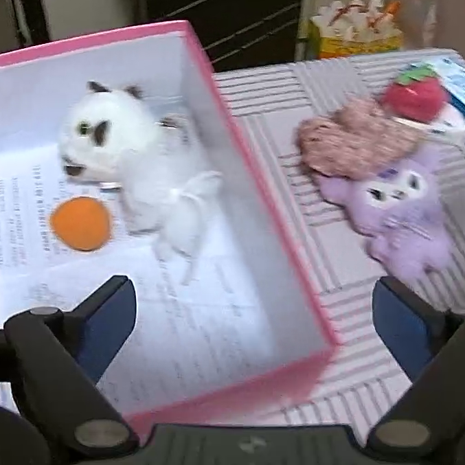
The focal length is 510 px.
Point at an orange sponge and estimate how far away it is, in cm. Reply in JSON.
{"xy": [82, 224], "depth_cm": 35.3}
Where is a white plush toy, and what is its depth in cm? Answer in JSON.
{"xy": [120, 148], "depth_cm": 37.1}
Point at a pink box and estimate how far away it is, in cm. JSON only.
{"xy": [273, 226], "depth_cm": 28.2}
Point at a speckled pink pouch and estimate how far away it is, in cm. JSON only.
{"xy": [347, 148], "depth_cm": 39.5}
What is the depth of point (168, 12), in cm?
92.3
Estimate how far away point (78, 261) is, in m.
0.360
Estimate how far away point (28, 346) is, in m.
0.083
